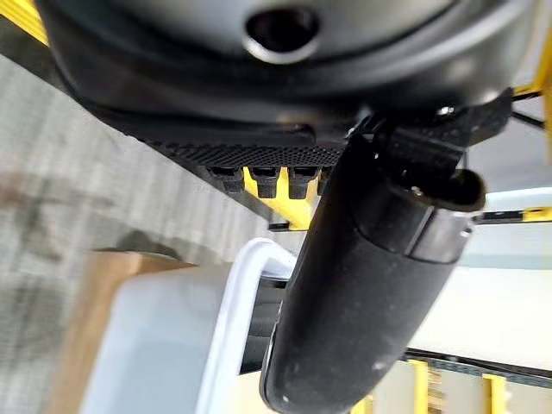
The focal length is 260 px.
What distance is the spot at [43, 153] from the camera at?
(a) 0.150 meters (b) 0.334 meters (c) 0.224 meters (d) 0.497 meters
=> d
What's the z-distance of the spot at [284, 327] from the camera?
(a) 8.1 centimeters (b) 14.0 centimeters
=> a
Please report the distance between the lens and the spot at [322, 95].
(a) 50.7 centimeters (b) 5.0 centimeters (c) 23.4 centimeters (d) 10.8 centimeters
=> b
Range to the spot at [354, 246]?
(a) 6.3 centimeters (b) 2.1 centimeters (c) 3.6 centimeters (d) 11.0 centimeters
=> a
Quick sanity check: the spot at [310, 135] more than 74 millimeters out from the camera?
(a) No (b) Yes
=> a
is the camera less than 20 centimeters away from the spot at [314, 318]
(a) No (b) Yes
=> b
